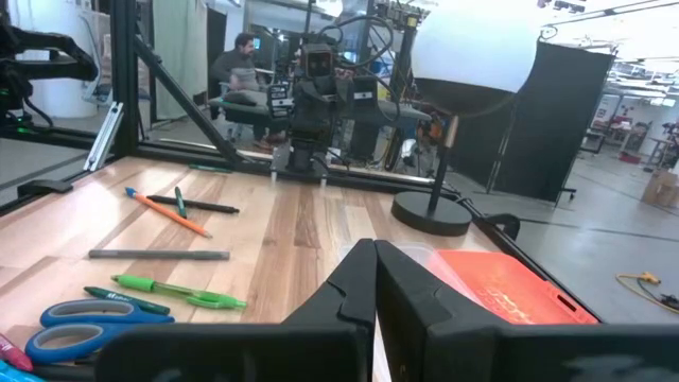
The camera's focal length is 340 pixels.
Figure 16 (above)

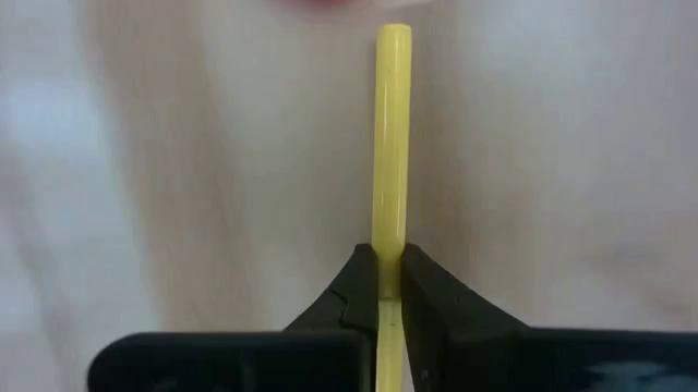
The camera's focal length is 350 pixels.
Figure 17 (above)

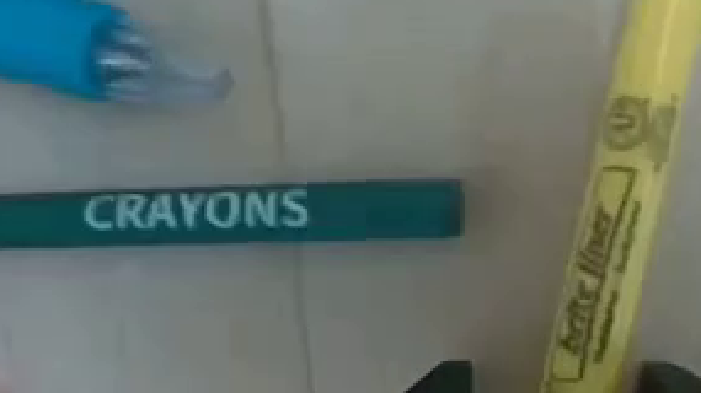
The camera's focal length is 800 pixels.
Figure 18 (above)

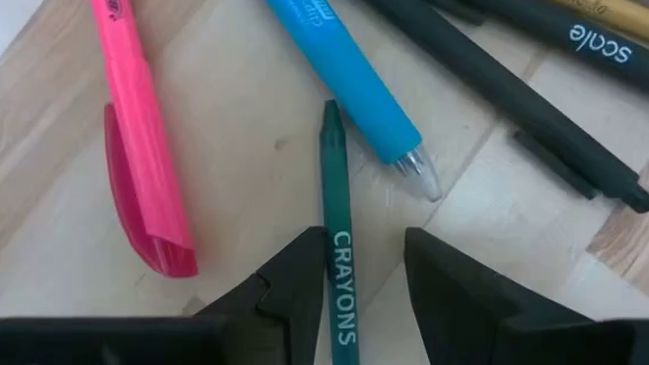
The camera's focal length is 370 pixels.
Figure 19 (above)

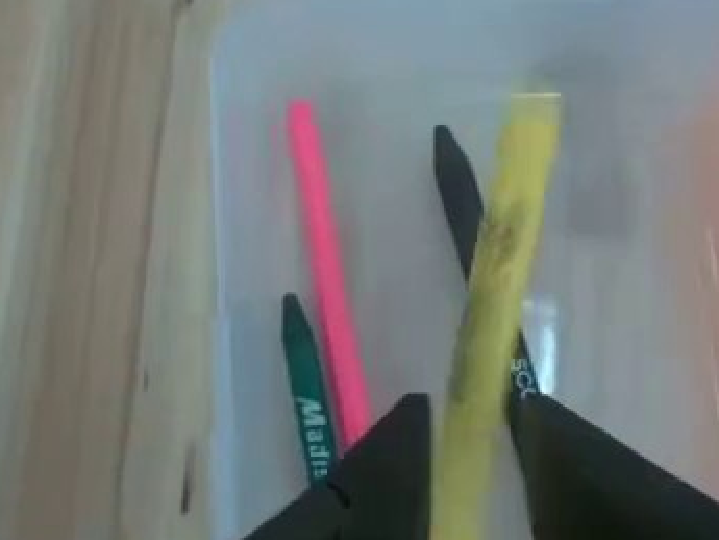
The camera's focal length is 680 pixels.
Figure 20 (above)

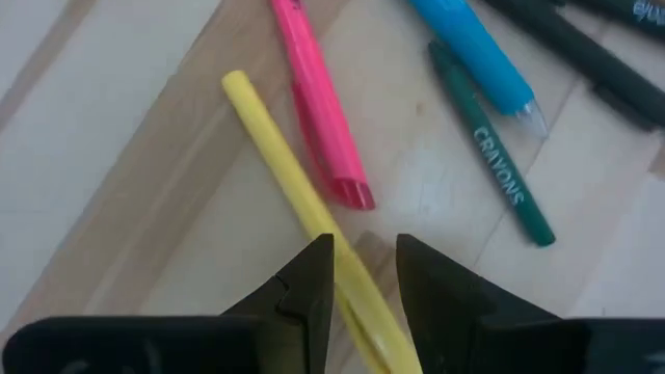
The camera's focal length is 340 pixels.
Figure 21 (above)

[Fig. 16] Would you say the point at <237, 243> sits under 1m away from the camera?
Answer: Yes
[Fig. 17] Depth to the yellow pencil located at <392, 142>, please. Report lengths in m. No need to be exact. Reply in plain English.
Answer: Maybe 0.1m.
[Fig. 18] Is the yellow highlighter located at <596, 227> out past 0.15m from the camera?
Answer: No
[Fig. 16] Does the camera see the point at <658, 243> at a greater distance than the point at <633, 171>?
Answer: No
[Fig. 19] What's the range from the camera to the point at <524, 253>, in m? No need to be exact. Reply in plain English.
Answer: Maybe 0.1m.
